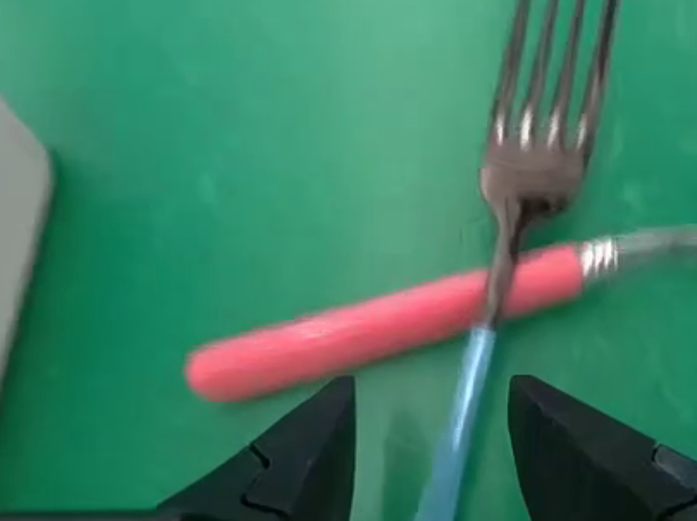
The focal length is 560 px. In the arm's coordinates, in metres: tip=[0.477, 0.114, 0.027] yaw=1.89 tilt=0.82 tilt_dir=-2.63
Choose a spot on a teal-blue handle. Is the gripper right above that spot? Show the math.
Teal-blue handle: at (448, 458)
Going straight down, the gripper lands at: (446, 430)
Error right in the picture ≈ 0.000 m
Error up in the picture ≈ -0.006 m
Picture right, in the arm's axes = (cos(yaw), sin(yaw)) = (cos(1.89), sin(1.89)) = (-0.314, 0.949)
Picture up, in the arm's axes = (-sin(yaw), cos(yaw)) = (-0.949, -0.314)
Move = error right * picture right + error up * picture up = 0.000 * (-0.314, 0.949) + (-0.006) * (-0.949, -0.314) = (0.006, 0.002) m
Target = tip + move = (0.477, 0.114) + (0.006, 0.002) = (0.483, 0.116) m
Distance to move = sqrt(0.006^2 + 0.002^2) = 0.006 m
Lined up (within 0.02 m)? 0.006 < 0.02, so yes
